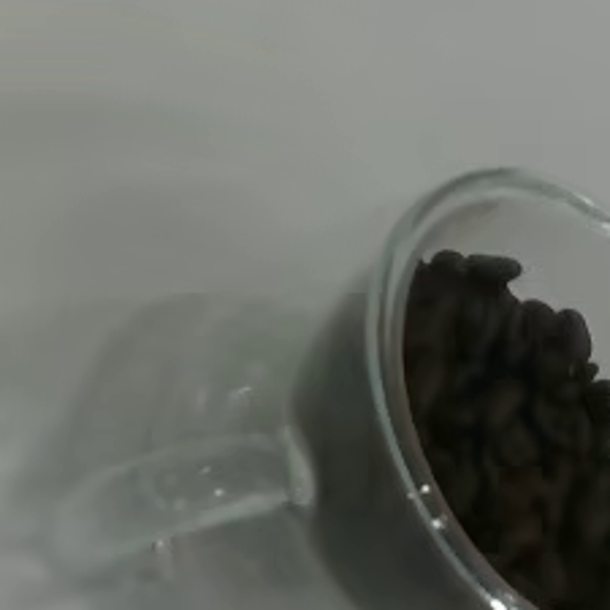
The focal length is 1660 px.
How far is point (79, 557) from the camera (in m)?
0.298
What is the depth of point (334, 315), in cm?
27.5
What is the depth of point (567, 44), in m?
0.444
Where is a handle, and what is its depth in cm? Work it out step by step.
Position in the image: (188, 489)
Edge pixels: (163, 452), (189, 532)
Size in the image = √((189 − 163)² + (532 − 452)²) = 84 px
Real size ≈ 1.3 cm
Depth = focal length × real size ÷ size in the image = 1660 × 1.3 ÷ 84 = 25.7 cm
